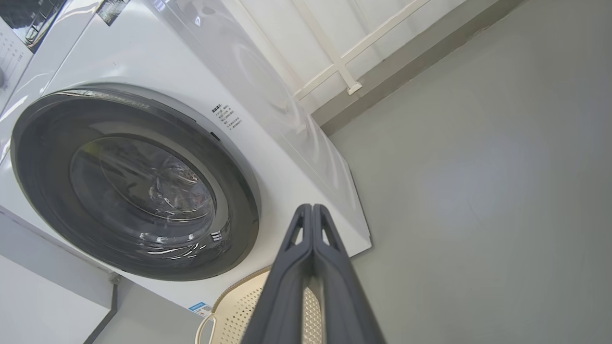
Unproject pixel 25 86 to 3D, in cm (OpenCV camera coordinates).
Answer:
(-46.4, -14.2, 39.4)

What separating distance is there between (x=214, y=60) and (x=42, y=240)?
66.30 inches

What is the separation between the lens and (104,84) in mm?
395

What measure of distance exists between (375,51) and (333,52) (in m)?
0.244

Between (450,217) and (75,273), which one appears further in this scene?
(75,273)

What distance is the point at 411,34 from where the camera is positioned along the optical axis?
3.785 ft

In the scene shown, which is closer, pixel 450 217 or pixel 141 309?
pixel 450 217

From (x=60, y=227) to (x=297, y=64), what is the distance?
0.987 m

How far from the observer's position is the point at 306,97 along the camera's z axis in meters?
1.217

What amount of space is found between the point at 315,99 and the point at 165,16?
915 mm

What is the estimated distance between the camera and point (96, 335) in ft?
4.335

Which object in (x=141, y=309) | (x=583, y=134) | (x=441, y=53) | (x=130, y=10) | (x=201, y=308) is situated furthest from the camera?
(x=141, y=309)

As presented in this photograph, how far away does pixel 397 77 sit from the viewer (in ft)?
3.491

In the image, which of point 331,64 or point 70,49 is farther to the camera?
point 331,64

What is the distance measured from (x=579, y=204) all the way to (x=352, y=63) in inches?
39.47

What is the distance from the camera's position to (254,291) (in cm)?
65.9

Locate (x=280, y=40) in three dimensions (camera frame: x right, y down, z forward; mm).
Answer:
(-108, -567, 1083)

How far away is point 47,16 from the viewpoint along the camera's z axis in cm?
34.5

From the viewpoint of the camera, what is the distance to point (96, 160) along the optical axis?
487 millimetres

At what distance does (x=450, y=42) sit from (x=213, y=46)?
0.976 m

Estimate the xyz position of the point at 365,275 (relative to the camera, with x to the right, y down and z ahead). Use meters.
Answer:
(0.141, 0.242, 0.599)

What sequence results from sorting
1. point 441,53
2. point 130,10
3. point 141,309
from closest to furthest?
point 130,10 → point 441,53 → point 141,309

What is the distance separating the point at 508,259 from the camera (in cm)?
43.6
